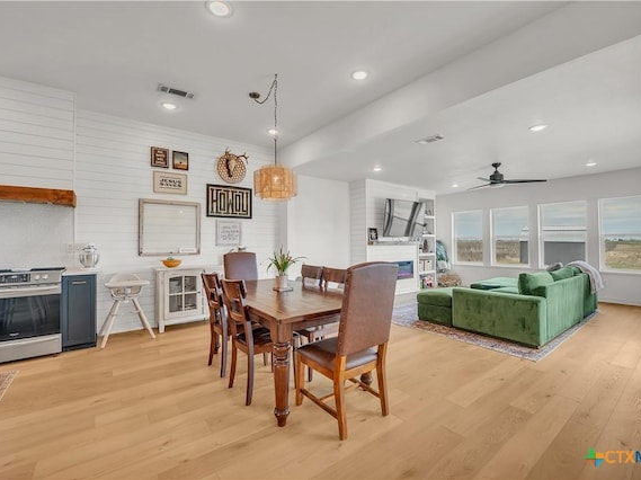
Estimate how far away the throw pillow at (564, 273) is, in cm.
437.1
